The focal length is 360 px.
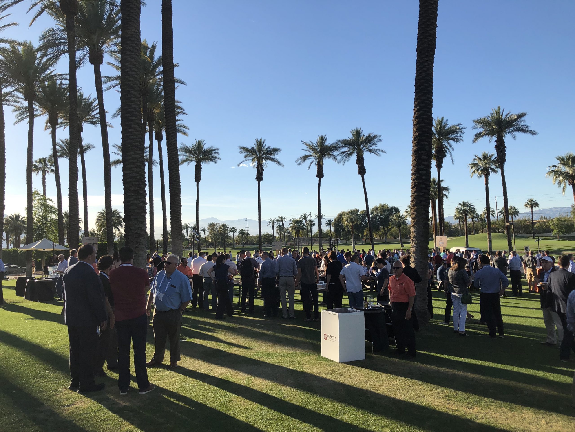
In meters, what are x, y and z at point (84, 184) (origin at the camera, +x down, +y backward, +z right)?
(-3.03, -34.28, -19.38)

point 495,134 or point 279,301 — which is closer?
point 279,301

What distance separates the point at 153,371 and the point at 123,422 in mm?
1943

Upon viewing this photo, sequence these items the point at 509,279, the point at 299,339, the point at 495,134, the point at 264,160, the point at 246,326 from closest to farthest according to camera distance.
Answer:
1. the point at 299,339
2. the point at 246,326
3. the point at 509,279
4. the point at 495,134
5. the point at 264,160

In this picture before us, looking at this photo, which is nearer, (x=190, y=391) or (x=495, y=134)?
(x=190, y=391)

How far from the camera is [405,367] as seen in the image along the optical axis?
250 inches

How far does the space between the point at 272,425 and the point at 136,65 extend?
937 cm

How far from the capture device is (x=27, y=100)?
2591 cm

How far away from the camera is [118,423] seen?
14.1ft

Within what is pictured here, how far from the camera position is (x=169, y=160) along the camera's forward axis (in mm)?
14258

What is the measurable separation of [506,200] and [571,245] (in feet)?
139

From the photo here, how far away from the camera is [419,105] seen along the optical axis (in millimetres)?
10070

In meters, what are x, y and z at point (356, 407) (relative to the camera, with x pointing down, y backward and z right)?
(2.51, -4.74, 0.91)

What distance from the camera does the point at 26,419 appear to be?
439 centimetres

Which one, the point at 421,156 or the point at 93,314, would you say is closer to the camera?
the point at 93,314

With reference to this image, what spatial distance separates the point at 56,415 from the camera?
4.53 meters

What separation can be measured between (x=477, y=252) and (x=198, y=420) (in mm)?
25321

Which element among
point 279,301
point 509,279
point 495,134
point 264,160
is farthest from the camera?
point 264,160

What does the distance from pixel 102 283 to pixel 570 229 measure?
302 feet

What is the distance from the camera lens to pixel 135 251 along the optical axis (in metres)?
9.02

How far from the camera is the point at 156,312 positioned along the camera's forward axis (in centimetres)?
619

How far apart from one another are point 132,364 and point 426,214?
7.93 meters

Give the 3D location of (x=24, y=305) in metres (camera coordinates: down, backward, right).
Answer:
(3.41, -13.73, -10.03)
